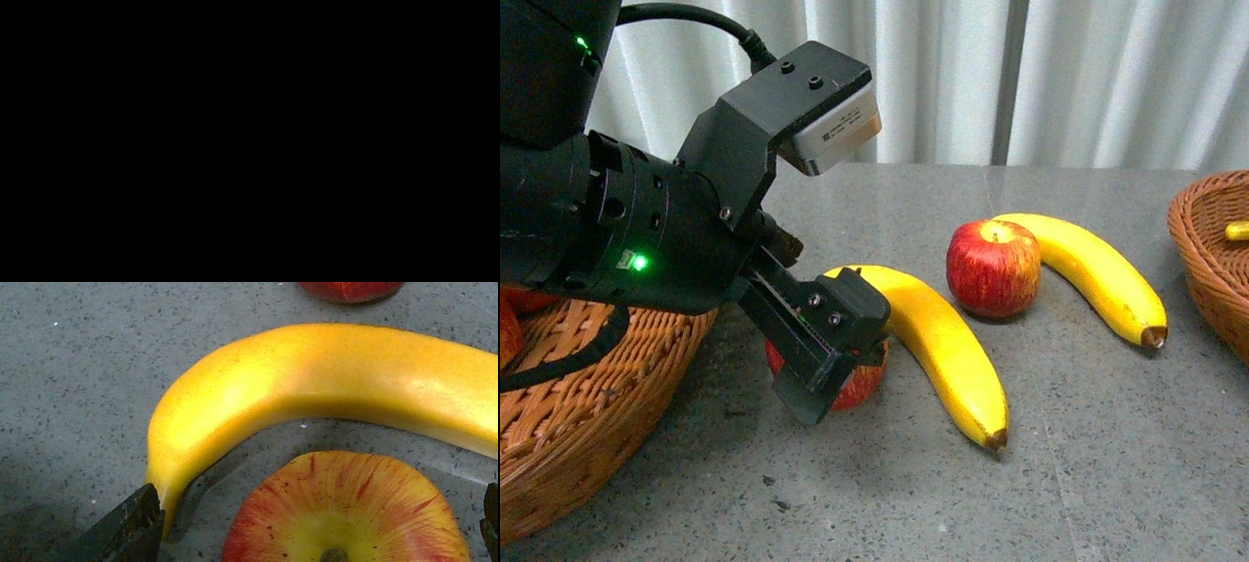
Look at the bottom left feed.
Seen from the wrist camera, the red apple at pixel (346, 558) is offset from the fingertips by 0.8cm to the right.
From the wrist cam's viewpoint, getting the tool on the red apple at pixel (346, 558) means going down.
